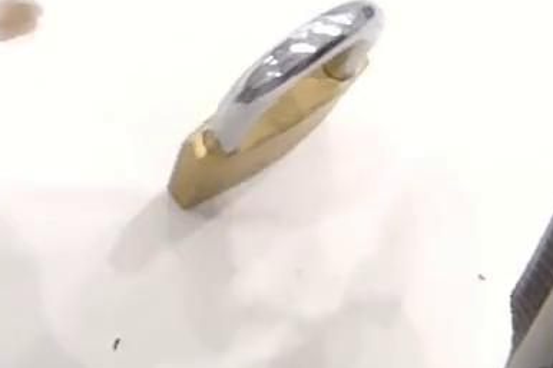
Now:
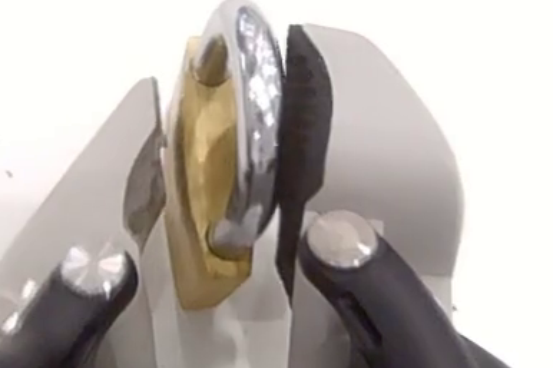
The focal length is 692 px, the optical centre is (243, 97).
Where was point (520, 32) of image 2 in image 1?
out of view
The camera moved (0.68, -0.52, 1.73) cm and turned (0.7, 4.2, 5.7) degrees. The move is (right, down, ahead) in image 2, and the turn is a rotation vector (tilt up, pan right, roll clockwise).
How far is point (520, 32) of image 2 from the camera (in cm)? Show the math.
Same point in image 1: out of view, so can't triangulate
Estimated depth ≈ 19.2 cm
